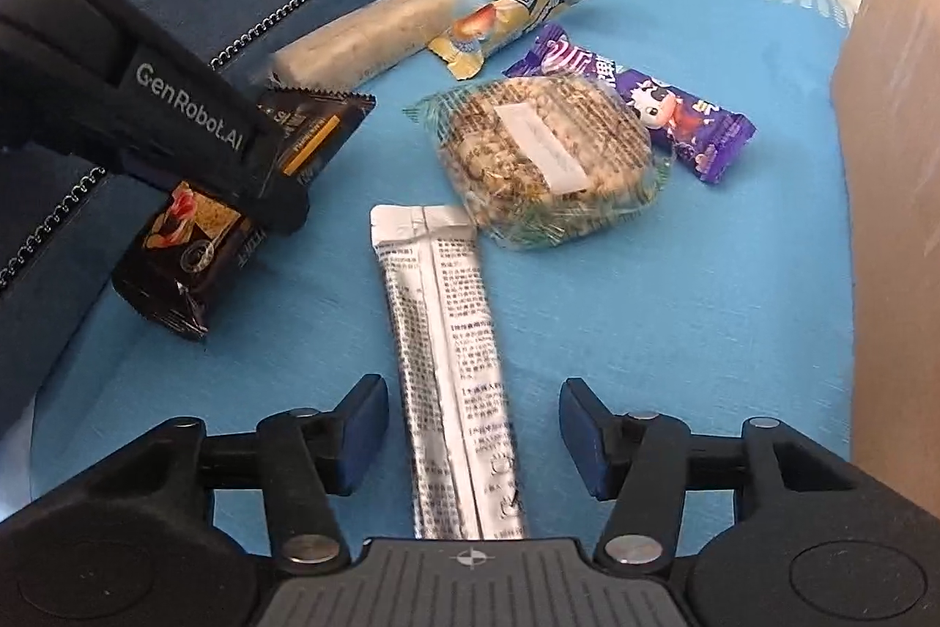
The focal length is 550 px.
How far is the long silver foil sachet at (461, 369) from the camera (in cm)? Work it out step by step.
Real size ≈ 3.2 cm
Edge pixels: (400, 379), (500, 364)
Size in pixels = √((500 - 400)² + (379 - 364)²) = 101 px
Depth = focal length × real size / size in pixels = 550 × 3.2 / 101 = 17.4 cm
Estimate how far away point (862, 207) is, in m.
0.197
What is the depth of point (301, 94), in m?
0.210
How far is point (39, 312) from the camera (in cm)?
17.2
